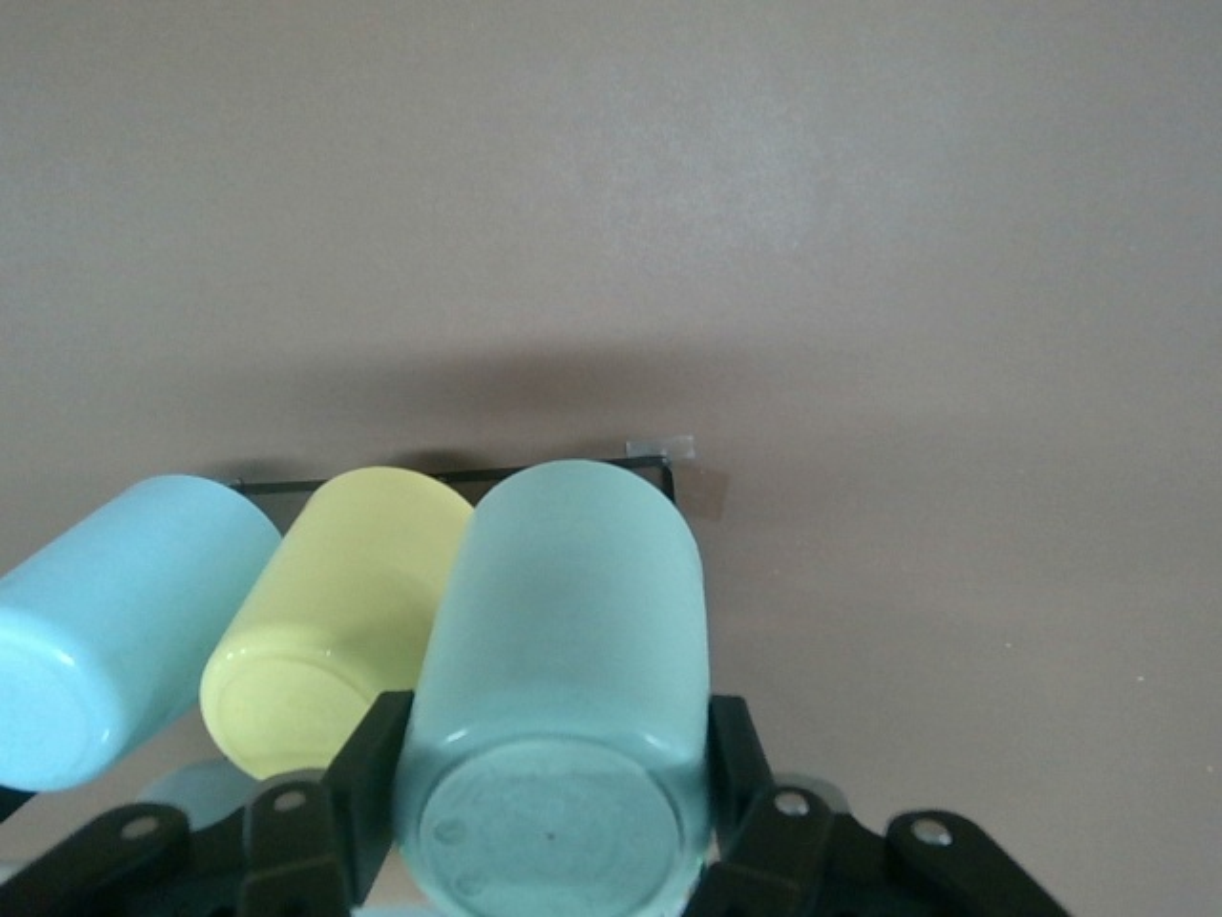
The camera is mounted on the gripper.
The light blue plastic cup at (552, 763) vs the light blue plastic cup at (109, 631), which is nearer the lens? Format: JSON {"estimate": "light blue plastic cup at (552, 763)"}
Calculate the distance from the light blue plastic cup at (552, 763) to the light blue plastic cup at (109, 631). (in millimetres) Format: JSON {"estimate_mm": 150}
